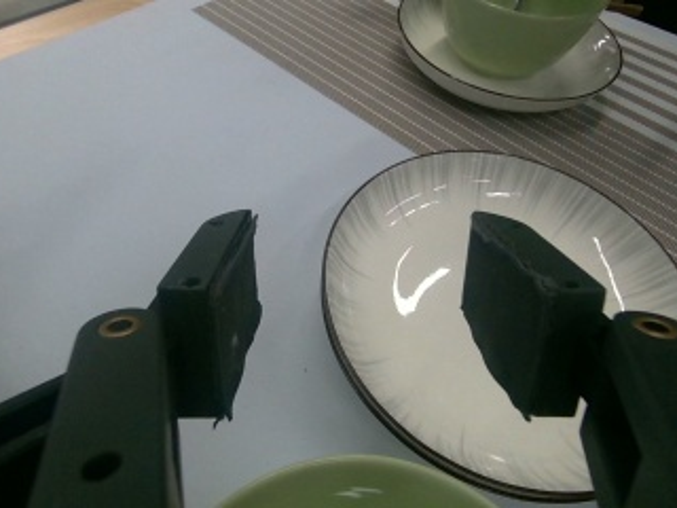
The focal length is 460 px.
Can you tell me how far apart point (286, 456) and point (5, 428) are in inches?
6.16

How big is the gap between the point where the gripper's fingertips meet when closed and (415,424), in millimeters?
111

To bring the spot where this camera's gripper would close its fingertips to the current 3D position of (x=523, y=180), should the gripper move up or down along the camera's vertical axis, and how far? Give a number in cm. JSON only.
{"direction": "up", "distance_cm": 5.1}

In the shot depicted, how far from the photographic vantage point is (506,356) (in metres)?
0.090

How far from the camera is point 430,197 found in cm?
27.1

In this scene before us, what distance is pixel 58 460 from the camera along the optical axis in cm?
5.1

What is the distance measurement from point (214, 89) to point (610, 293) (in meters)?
0.300

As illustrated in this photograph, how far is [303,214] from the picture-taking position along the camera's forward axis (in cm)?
28.5

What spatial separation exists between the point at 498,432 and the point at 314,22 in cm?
36.8

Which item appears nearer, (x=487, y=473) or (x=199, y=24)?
(x=487, y=473)

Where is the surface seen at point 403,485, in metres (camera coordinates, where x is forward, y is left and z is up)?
(0.139, -0.020, -0.070)

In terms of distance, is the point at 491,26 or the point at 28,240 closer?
the point at 28,240

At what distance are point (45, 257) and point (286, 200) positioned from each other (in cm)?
14.2

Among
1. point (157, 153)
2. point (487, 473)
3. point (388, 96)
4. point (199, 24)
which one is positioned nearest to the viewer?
point (487, 473)

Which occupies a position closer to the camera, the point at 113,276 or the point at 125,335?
the point at 125,335

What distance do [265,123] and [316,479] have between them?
257mm

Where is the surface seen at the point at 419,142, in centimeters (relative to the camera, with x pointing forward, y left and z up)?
(33.1, -5.8, 8.0)

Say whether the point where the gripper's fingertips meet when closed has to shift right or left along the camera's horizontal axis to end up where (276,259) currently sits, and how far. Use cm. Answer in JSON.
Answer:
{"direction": "left", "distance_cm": 4.4}

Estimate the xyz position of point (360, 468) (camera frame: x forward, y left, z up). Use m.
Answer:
(0.138, -0.007, -0.065)

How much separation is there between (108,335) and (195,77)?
1.085ft

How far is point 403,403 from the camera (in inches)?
8.16

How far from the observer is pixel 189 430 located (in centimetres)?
20.8

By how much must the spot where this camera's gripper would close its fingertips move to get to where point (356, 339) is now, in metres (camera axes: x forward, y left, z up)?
(0.105, -0.001, -0.033)

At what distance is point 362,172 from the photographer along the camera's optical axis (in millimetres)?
310

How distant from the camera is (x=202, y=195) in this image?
0.288 metres

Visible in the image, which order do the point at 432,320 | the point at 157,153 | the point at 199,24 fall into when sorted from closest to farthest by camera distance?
the point at 432,320, the point at 157,153, the point at 199,24

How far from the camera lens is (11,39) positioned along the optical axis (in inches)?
15.62
